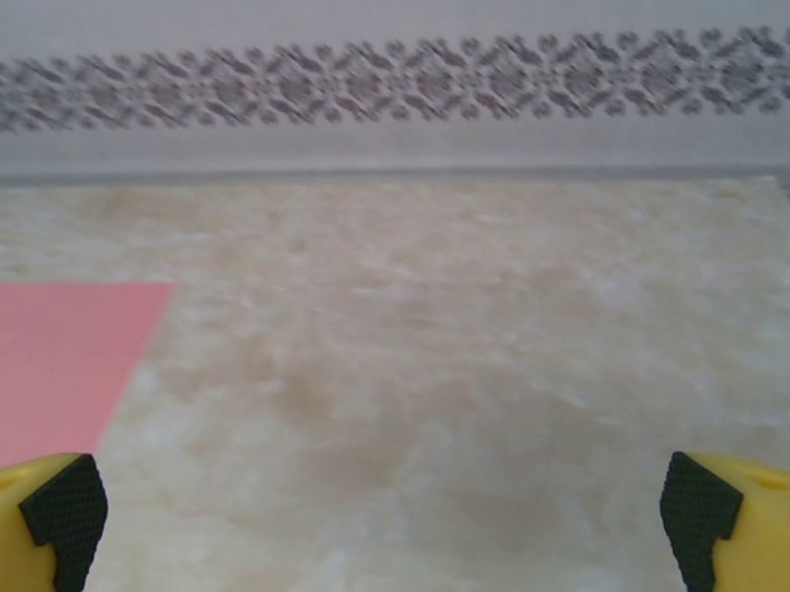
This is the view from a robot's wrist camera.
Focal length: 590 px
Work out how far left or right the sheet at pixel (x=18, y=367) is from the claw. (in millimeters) 239 mm left
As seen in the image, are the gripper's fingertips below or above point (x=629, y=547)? above
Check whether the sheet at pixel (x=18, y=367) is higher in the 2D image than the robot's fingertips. yes
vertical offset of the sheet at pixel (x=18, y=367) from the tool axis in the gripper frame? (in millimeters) 156 mm down
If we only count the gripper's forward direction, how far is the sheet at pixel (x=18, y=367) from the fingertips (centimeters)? 24.5 cm
